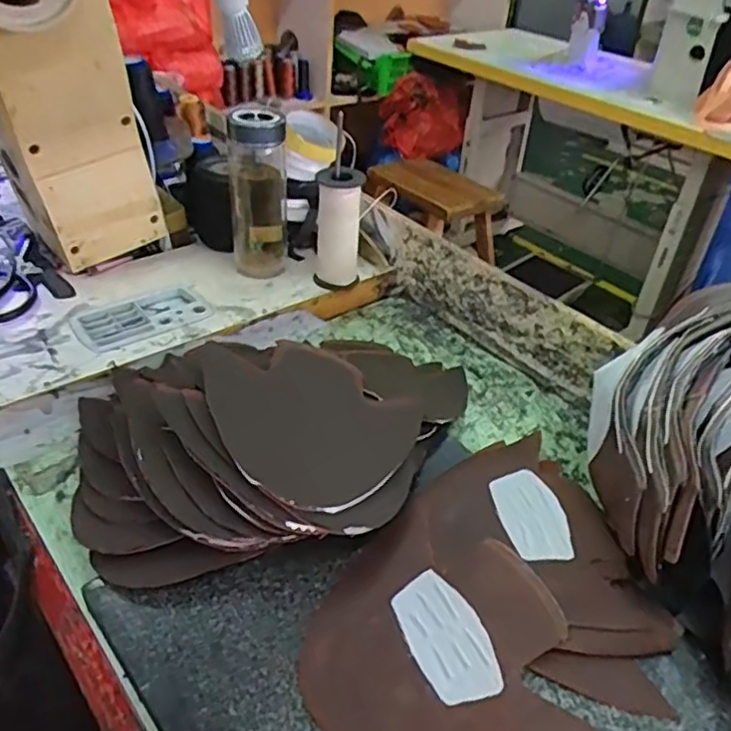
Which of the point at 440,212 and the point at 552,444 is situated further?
the point at 440,212

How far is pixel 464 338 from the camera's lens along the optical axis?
811mm

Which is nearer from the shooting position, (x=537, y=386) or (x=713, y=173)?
(x=537, y=386)

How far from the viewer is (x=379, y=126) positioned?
6.655 feet

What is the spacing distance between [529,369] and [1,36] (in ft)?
2.004

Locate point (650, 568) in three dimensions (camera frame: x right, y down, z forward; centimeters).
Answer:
(20.9, 14.9, 47.1)

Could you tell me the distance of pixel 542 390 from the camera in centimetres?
74.1

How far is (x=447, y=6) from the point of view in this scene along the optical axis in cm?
213.0

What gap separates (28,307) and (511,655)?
0.599m

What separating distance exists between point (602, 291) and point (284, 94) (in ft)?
3.731

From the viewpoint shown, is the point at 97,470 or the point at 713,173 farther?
the point at 713,173

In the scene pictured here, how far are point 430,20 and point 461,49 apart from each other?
1.019 feet

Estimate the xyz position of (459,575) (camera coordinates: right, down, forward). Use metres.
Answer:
(0.071, 0.159, 0.487)

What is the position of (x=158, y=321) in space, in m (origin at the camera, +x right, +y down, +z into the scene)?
(-0.233, -0.050, 0.725)

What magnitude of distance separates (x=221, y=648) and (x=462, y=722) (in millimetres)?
167

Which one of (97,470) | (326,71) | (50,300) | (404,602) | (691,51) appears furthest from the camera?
(326,71)

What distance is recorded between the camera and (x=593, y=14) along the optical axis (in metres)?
1.621

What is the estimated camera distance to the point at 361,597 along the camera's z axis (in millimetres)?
474

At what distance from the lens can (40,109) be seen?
24.60 inches

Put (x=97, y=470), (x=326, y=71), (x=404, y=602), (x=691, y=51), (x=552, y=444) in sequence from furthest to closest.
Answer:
(x=326, y=71)
(x=691, y=51)
(x=552, y=444)
(x=97, y=470)
(x=404, y=602)

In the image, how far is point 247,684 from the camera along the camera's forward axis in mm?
424

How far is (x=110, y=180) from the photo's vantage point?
72.5 centimetres

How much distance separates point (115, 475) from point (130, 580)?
10.4 cm
